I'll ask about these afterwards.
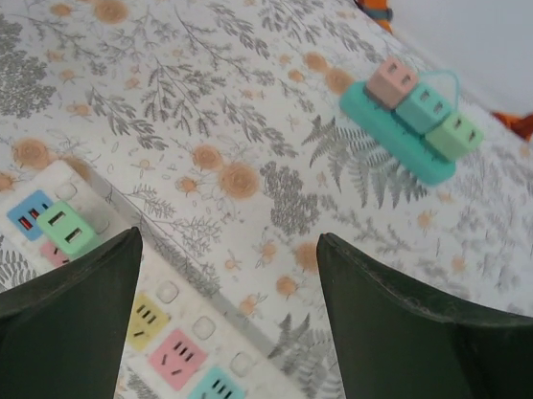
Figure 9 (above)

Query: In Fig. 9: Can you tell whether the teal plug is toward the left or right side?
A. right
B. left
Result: B
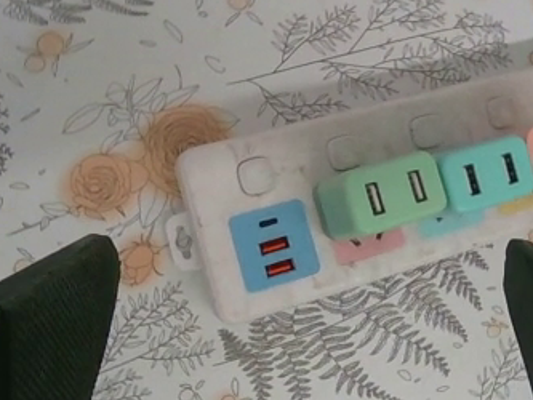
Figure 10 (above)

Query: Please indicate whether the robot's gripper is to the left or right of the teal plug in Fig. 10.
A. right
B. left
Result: B
